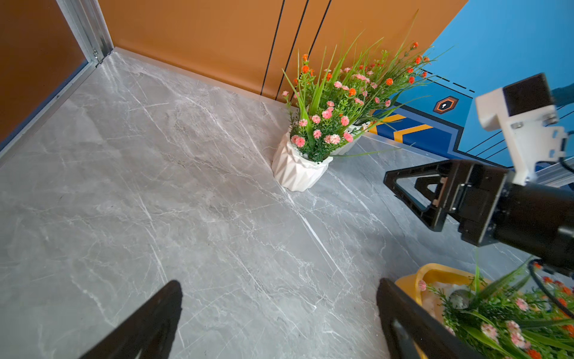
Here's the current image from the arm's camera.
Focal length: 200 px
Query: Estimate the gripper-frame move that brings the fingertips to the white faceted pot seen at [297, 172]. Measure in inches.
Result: It's 1.0 inches right, 2.0 inches down and 8.8 inches forward in the gripper's frame.
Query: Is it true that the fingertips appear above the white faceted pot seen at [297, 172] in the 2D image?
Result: No.
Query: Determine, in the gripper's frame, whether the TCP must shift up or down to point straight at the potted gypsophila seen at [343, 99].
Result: For pointing at the potted gypsophila seen at [343, 99], the required vertical shift in the tool frame is up.
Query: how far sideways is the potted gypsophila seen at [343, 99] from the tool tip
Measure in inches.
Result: Close to 3.3 inches right.
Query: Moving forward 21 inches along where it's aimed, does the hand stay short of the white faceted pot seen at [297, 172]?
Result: No.
